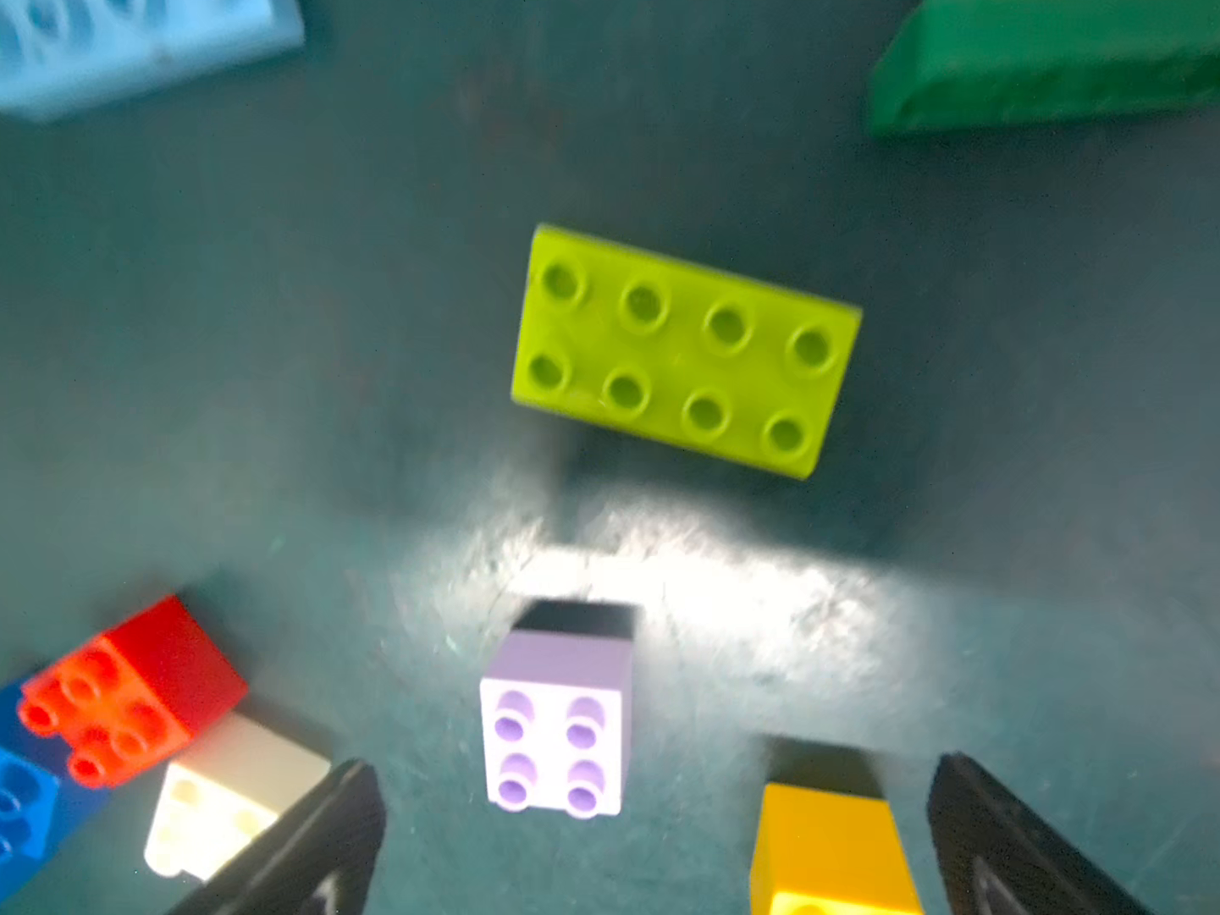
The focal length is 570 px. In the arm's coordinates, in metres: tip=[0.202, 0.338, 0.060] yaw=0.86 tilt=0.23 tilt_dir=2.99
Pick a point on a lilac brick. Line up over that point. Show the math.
Lilac brick: at (556, 721)
Spot straight below the gripper: (669, 635)
Gap right in the image ~ -0.025 m
Gap up in the image ~ -0.011 m
Image right, in the arm's axes = (cos(yaw), sin(yaw)) = (cos(0.86), sin(0.86)) = (0.652, 0.758)
Image up, in the arm's axes = (-sin(yaw), cos(yaw)) = (-0.758, 0.652)
Move = gap right * image right + gap up * image up = -0.025 * (0.652, 0.758) + (-0.011) * (-0.758, 0.652) = (-0.008, -0.026) m
Goal = tip + move = (0.202, 0.338) + (-0.008, -0.026) = (0.194, 0.312) m
Length of the move = sqrt((-0.008)**2 + (-0.026)**2) = 0.027 m
Already lined up (within 0.02 m)? 0.027 >= 0.02, so no
